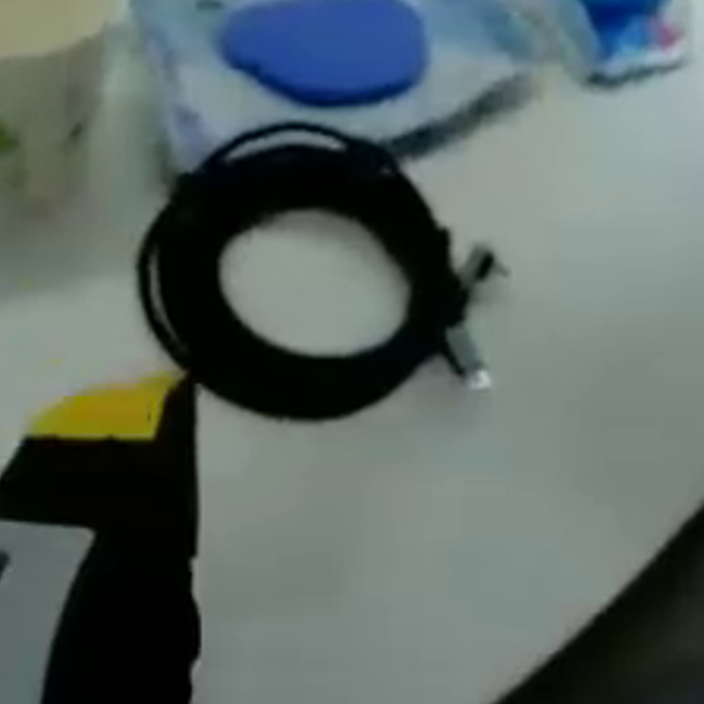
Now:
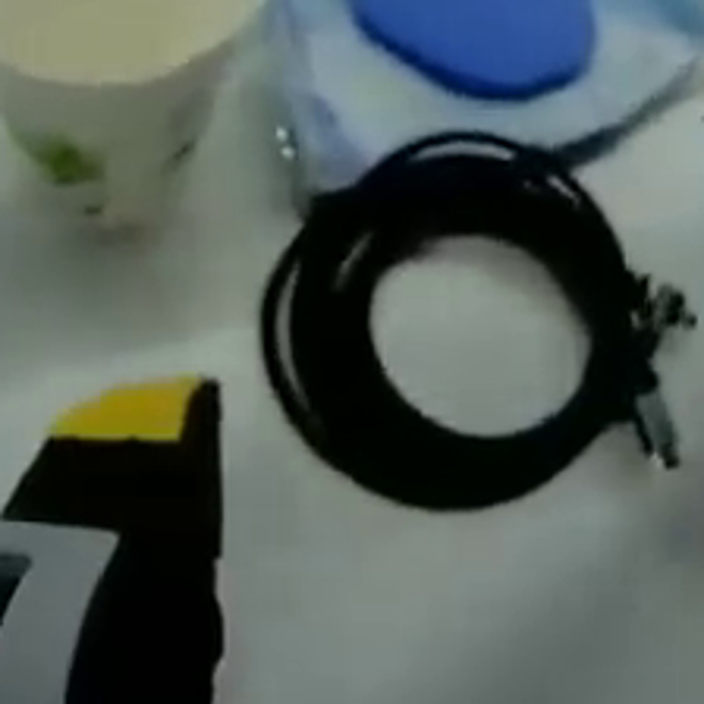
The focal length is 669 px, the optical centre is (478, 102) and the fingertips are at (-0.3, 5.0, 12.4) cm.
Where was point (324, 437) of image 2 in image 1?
[191, 361]
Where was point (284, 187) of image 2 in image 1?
[156, 170]
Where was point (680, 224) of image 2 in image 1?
[501, 199]
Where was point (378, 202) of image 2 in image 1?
[230, 181]
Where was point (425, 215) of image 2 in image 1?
[271, 193]
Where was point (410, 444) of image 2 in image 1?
[256, 361]
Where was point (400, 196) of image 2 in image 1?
[248, 177]
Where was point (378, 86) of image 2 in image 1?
[238, 100]
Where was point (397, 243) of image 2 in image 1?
[247, 215]
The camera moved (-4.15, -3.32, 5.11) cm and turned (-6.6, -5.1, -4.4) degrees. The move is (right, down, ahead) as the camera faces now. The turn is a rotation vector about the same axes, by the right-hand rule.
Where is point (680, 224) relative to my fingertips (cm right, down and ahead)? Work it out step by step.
Same point in image 1: (501, 199)
Lens distortion: small
Corrected for the turn = (501, 199) rotated by (6.6, 5.1, 4.4) degrees = (556, 125)
Shift in x = 556 - 680 = -124 px
Pixels from centre = 556 - 478 = 78 px
Depth = (focal length × move right - pixels from centre × move ahead) / shift = (669 × (-4.15) - 78 × 5.11) / (-124) = (-2776.35 - 398.58) / (-124) = -3174.93 / (-124) = 25.6 cm
Right of the camera ≈ 8.1 cm
Down from the camera ≈ 4.9 cm
From the fingertips = (right, down, depth) - fingertips = (8.1, 4.9, 25.6) - (-0.3, 5.0, 12.4) = (8.4, -0.1, 13.2) cm
Would the fingertips close on that exact spot? no
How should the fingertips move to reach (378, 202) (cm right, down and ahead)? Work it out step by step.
Same point in image 1: (230, 181)
Lens distortion: small
Corrected for the turn = (230, 181) rotated by (6.6, 5.1, 4.4) degrees = (295, 86)
Shift in y = 86 - 202 = -116 px
Pixels from centre = 86 - 102 = -16 px
Depth = (focal length × move down - pixels from centre × move ahead) / shift = (669 × (-3.32) - (-16) × 5.11) / (-116) = (-2221.08 - (-81.76)) / (-116) = -2139.32 / (-116) = 18.4 cm
Right of the camera = (x - centre x) × depth / focal length = (378 - 478) × 18.4 / 669 = -2.8 cm
Down from the camera = (y - centre y) × depth / focal length = (202 - 102) × 18.4 / 669 = 2.8 cm
From the fingertips = (right, down, depth) - fingertips = (-2.8, 2.8, 18.4) - (-0.3, 5.0, 12.4) = (-2.5, -2.2, 6.0) cm
Would the fingertips close on that exact spot? no
